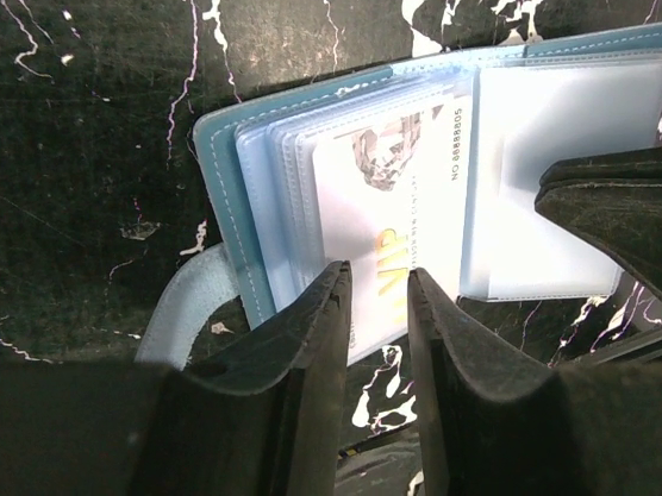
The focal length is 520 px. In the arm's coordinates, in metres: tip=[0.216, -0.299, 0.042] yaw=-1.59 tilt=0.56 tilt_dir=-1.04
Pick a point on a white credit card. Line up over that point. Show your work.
White credit card: pixel (388, 163)
Going straight down, the gripper lands at: (358, 253)
Gap right in the image ≈ 0.010 m
Gap up in the image ≈ 0.028 m
Image right, in the arm's axes = (cos(yaw), sin(yaw)) = (cos(-1.59), sin(-1.59)) = (-0.019, -1.000)
Image up, in the arm's axes = (-sin(yaw), cos(yaw)) = (1.000, -0.019)
Move = gap right × image right + gap up × image up = 0.010 × (-0.019, -1.000) + 0.028 × (1.000, -0.019) = (0.028, -0.011) m
Target = tip + move = (0.216, -0.299) + (0.028, -0.011) = (0.244, -0.310) m
Distance to move = √(0.028² + (-0.011)²) = 0.030 m
Lined up already (within 0.02 m)? 0.030 ≥ 0.02, so no
